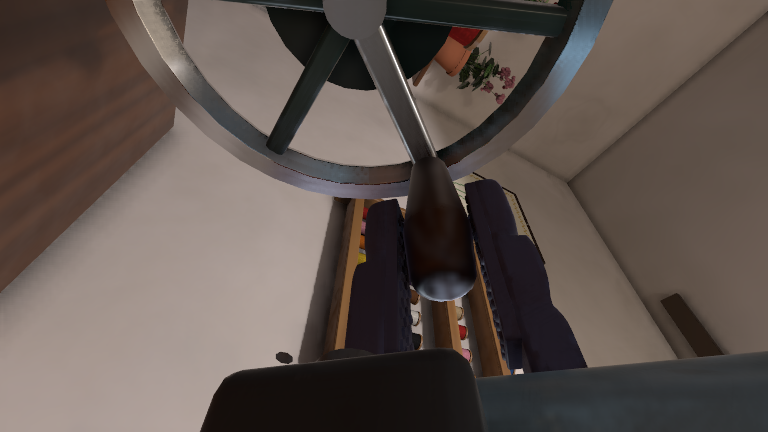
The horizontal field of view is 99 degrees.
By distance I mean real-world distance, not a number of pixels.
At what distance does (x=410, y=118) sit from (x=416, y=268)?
0.06m

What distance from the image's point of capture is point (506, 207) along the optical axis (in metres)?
0.10

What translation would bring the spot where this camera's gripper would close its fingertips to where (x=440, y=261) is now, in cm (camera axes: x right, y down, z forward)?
(0.7, 1.3, -3.3)

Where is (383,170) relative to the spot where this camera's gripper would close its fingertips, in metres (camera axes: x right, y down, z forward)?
(-0.008, -0.018, 0.019)

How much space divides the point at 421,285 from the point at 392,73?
0.219 ft

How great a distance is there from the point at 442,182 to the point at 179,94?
9.5 cm

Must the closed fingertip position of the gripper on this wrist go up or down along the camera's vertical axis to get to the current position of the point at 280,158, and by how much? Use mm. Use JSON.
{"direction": "up", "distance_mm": 22}

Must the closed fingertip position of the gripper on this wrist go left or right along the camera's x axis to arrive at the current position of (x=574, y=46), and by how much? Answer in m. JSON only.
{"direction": "right", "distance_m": 0.050}

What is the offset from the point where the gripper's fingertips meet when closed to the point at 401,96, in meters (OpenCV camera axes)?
(-0.001, -0.039, -0.009)

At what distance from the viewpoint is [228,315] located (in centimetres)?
48.6

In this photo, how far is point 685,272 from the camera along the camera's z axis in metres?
1.18

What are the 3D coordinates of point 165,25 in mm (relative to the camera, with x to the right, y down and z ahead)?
(-68, -60, 103)

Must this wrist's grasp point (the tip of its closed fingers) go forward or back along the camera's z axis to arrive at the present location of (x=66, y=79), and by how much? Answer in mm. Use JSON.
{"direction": "forward", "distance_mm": 216}

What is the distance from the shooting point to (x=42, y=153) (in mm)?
344

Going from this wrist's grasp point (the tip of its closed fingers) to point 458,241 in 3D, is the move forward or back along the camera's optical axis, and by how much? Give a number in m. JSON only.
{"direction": "back", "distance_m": 0.028}

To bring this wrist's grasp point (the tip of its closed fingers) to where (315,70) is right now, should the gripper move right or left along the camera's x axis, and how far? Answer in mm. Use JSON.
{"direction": "left", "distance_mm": 30}

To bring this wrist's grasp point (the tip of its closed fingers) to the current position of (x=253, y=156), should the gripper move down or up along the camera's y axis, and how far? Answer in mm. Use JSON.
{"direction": "up", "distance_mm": 22}

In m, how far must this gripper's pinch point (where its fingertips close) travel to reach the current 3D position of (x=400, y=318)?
0.04

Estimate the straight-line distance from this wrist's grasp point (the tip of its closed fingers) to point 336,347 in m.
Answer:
0.42

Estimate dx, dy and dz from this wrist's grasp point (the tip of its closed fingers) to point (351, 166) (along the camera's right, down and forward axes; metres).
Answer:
(-0.021, -0.020, 0.020)
